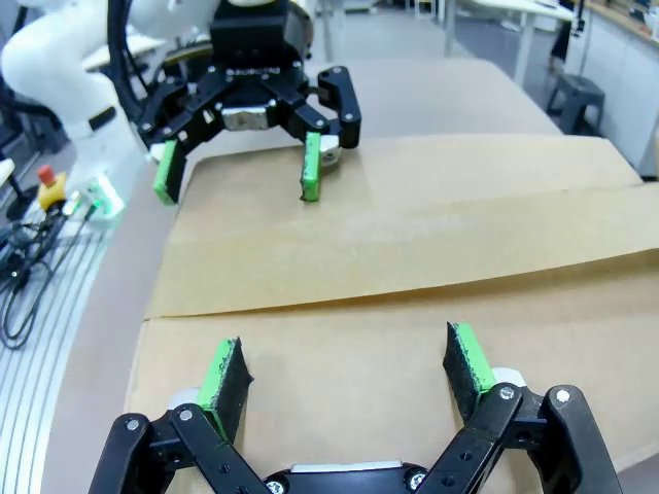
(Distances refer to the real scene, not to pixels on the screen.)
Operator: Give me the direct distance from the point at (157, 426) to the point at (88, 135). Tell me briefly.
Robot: Roughly 60.2 centimetres in a straight line.
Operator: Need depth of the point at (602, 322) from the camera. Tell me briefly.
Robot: Approximately 14.3 centimetres.
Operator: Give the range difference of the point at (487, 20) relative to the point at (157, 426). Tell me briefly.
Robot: That's about 356.8 centimetres.
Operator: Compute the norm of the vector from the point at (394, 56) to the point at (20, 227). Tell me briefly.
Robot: The distance is about 283.7 centimetres.
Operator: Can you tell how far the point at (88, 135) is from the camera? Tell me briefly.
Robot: It's about 50.9 centimetres away.
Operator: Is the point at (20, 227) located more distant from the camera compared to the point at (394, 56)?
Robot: No
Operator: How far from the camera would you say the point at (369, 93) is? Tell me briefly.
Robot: 55.7 centimetres from the camera.
